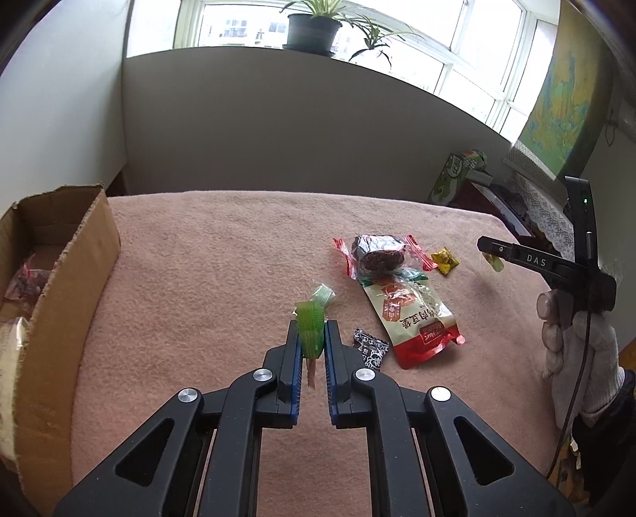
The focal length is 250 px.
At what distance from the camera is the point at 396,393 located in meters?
0.07

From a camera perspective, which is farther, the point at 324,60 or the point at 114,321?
the point at 324,60

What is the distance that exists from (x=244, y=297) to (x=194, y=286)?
4.0 centimetres

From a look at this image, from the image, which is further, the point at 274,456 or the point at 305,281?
the point at 305,281

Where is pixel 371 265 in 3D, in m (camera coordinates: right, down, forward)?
(0.049, 0.001, 0.202)

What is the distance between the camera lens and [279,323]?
0.549ft

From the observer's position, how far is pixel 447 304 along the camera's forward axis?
0.21 meters

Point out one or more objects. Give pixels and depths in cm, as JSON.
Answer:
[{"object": "pink fleece cloth", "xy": [222, 262], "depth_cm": 19.2}, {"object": "small yellow wrapped sweet", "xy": [446, 260], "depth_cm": 25.0}, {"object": "black patterned sachet", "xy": [370, 348], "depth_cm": 15.9}, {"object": "white-and-red printed snack pouch", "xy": [409, 317], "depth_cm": 18.0}, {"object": "small green crinkled candy wrapper", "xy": [308, 322], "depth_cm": 11.0}, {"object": "pale green candy", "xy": [322, 293], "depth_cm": 17.9}]

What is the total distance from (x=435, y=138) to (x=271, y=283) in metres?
0.85

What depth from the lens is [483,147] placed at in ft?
2.53

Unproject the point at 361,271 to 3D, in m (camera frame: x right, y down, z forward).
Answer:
(0.040, 0.006, 0.202)

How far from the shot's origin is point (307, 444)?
0.11 meters

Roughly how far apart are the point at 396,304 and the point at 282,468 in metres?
0.15

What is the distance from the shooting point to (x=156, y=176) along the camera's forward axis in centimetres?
58.8

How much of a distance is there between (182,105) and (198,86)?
0.211 feet

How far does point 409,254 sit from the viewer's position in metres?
0.22

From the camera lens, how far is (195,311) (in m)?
0.16
